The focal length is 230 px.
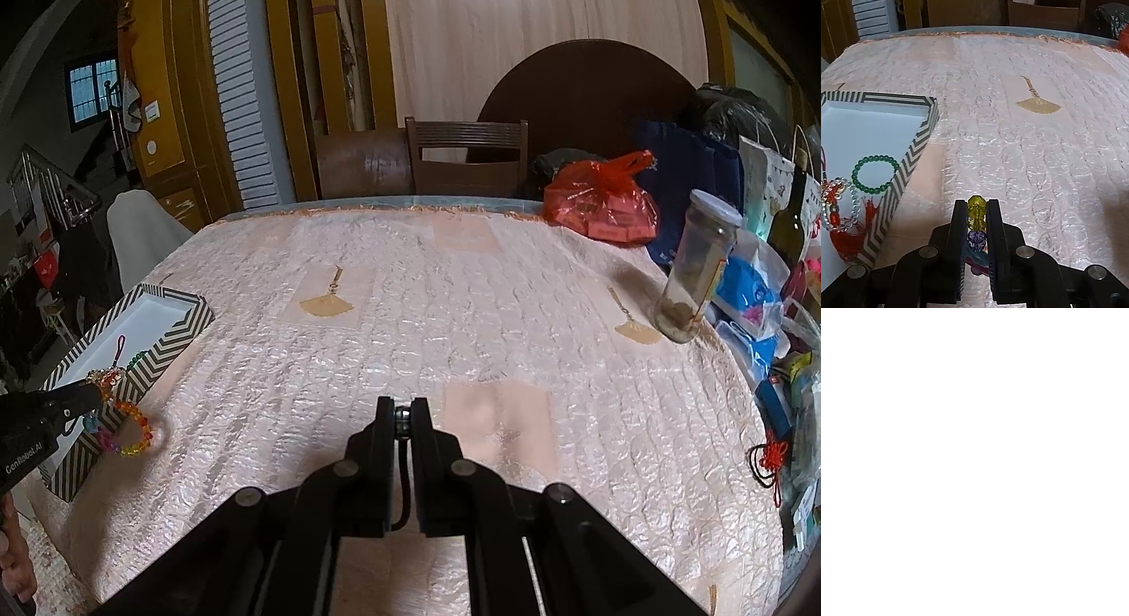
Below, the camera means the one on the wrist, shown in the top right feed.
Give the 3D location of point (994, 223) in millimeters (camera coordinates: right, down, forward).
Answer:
(8, 29, 94)

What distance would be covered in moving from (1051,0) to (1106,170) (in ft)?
3.444

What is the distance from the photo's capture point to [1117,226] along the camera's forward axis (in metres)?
0.217

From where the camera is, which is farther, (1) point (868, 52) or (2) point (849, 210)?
(1) point (868, 52)

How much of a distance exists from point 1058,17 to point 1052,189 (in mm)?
926

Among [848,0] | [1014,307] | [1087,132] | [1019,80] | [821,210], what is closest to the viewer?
[1014,307]

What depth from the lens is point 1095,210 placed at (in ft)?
0.767

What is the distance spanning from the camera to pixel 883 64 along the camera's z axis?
1.549 feet

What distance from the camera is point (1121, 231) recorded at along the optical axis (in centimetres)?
21.2

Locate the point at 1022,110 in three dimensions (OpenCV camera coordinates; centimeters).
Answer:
(7.3, -6.7, 35.2)

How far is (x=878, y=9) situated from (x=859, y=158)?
40.42 inches

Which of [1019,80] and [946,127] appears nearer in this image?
[946,127]

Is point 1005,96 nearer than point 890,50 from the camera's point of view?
Yes

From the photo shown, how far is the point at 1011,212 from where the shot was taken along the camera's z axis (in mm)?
237

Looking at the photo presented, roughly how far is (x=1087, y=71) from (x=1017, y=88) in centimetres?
18.8

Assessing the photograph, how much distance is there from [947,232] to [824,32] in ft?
4.148

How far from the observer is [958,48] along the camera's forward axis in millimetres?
511

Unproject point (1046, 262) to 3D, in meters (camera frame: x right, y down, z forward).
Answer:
(0.024, 0.036, 0.070)

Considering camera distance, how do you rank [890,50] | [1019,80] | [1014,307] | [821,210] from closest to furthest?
[1014,307], [821,210], [1019,80], [890,50]

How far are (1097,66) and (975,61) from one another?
285 millimetres

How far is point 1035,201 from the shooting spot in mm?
245

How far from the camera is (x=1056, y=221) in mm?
227

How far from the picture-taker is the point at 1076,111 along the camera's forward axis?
352 millimetres
